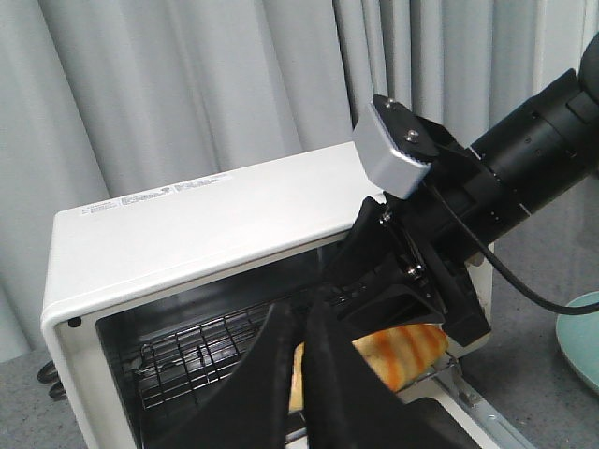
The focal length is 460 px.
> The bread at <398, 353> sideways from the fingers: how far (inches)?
Right by 2.9 in
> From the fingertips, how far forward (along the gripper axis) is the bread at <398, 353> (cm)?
Approx. 17.9 cm
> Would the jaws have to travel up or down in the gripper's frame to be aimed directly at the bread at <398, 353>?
Down
